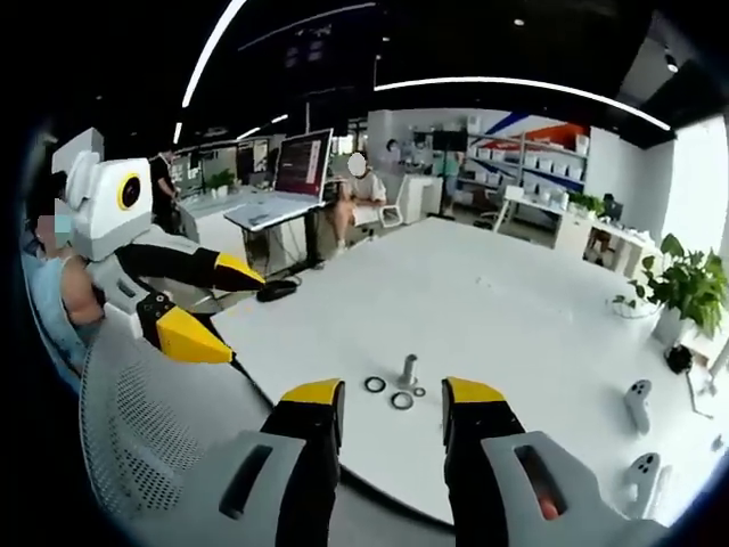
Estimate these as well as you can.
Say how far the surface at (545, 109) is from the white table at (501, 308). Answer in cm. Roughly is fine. About 544 centimetres
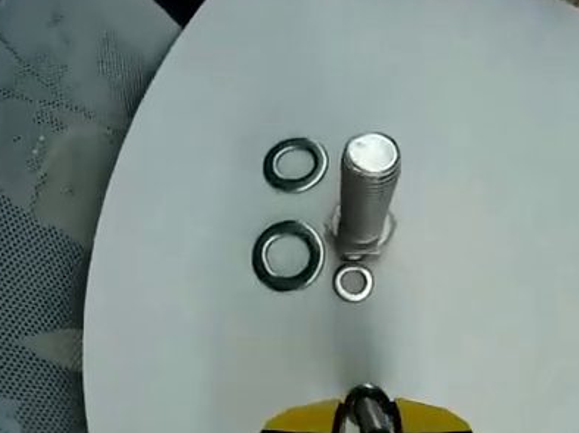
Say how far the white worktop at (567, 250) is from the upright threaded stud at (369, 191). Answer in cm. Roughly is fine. About 14 centimetres
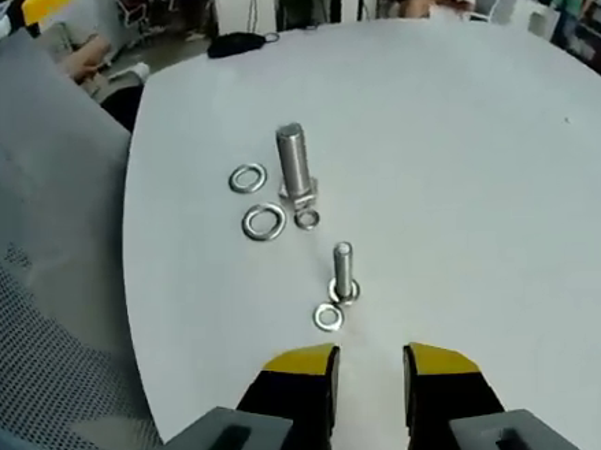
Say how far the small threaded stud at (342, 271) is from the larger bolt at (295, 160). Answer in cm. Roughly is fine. About 9 centimetres
